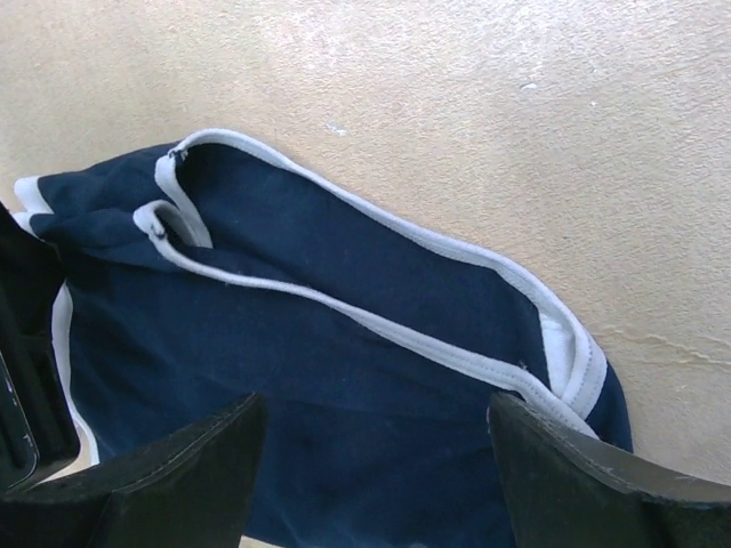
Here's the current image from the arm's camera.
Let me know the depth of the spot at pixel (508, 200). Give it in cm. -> Estimated at 13.9 centimeters.
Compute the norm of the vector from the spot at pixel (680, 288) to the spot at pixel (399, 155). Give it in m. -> About 0.086 meters, straight-line.
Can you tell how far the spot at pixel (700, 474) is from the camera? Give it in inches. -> 5.2 inches.
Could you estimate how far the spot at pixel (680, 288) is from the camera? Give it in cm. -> Maybe 12.6 centimeters.
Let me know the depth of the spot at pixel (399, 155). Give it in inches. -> Roughly 5.9 inches from the viewpoint.
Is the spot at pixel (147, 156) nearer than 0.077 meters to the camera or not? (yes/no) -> No.
